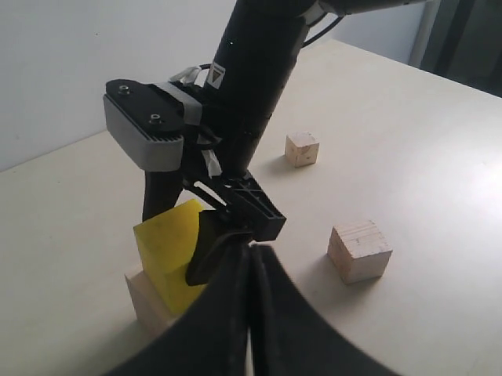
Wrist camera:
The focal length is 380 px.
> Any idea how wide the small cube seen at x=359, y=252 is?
6.9 cm.
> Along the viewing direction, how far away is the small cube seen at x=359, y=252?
42.7 cm.
